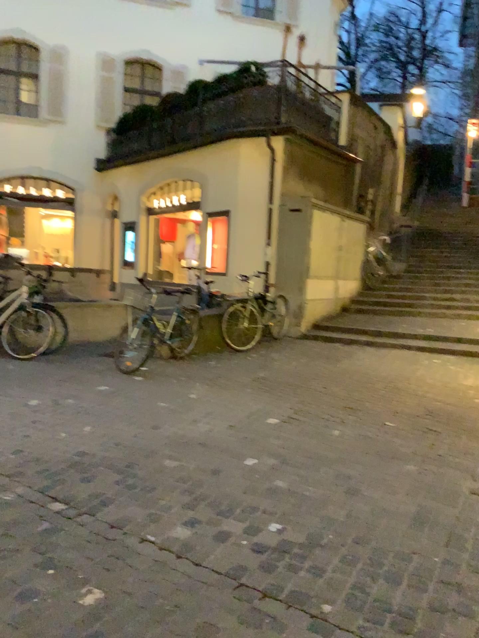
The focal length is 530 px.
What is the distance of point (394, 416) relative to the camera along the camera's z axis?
4469 mm

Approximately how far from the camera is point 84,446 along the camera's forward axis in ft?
11.9

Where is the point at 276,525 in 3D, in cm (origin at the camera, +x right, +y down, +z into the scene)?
(20, 109, 268)

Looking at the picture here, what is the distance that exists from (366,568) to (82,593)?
4.00 ft

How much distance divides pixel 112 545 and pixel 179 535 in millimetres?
320

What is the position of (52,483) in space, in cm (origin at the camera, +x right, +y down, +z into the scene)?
(-108, 100, 306)

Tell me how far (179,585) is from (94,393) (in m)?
2.88

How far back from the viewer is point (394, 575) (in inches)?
91.0

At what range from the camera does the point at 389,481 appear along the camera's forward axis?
10.6 feet

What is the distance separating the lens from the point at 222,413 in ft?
14.5

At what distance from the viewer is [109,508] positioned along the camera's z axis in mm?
2801

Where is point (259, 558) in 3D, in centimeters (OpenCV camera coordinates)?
(10, 112, 240)

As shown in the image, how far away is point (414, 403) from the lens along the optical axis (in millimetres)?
4820

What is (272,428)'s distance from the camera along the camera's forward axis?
411 cm

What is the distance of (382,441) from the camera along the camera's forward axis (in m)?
3.90

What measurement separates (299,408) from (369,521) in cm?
188
